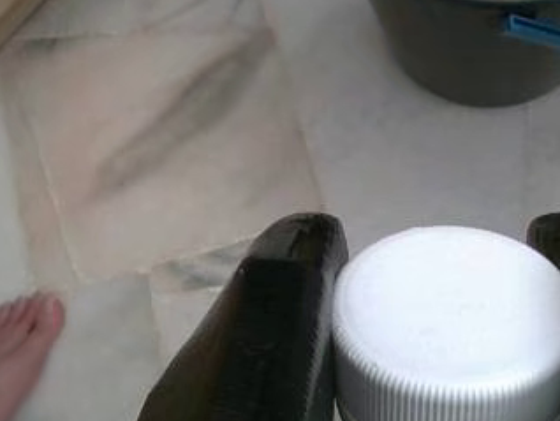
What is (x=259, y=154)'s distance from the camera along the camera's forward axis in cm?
76.2

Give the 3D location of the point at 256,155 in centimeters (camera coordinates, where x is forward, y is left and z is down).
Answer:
(76.2, 2.3, -6.0)

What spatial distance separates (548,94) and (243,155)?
326 mm

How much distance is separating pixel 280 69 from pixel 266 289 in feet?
2.381

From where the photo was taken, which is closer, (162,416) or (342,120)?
(162,416)

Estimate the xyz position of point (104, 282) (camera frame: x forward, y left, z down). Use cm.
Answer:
(77.8, 17.9, 7.3)

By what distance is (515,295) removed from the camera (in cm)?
7.7

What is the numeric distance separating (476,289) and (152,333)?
69.8 centimetres

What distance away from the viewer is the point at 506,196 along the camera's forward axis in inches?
27.07

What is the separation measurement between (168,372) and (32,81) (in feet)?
2.779

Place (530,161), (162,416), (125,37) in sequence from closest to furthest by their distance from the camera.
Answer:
(162,416), (530,161), (125,37)

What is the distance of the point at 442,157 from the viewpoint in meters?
0.712

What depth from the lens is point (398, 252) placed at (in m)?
0.087

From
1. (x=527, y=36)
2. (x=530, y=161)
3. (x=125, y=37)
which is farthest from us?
(x=125, y=37)

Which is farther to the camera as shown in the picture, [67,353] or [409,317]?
[67,353]

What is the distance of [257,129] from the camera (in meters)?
0.771

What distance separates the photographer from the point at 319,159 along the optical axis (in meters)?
0.745

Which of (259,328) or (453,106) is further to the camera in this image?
(453,106)

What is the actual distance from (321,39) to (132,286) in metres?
0.330

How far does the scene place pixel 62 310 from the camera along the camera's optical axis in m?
0.790

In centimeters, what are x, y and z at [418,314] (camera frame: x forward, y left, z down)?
(7.7, -1.5, 1.1)

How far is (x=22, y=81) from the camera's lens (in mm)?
862

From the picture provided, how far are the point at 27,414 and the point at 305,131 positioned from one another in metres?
0.407
